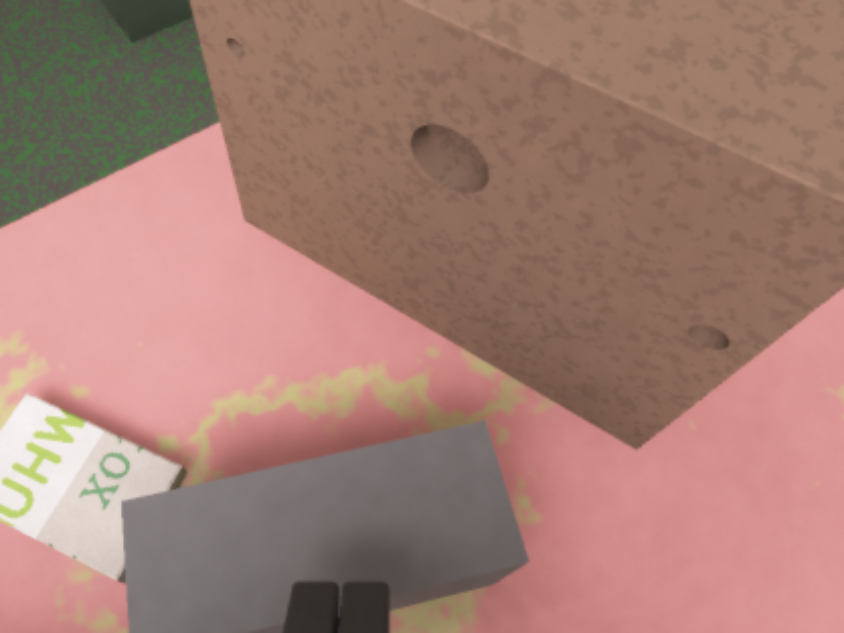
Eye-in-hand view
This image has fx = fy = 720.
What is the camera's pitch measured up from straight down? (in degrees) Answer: 26 degrees.
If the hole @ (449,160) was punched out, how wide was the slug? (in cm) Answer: 2.2 centimeters.
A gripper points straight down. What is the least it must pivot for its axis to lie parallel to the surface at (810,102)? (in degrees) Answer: 90 degrees.
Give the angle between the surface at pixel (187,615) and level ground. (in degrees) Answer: 0 degrees.
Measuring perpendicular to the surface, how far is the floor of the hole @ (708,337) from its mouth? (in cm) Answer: 0.4 centimeters.
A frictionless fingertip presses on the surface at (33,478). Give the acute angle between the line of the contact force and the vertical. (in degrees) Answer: 0 degrees.
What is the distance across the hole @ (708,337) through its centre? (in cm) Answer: 0.9 centimeters.
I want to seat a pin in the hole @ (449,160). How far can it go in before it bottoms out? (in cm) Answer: 0.8 centimeters.
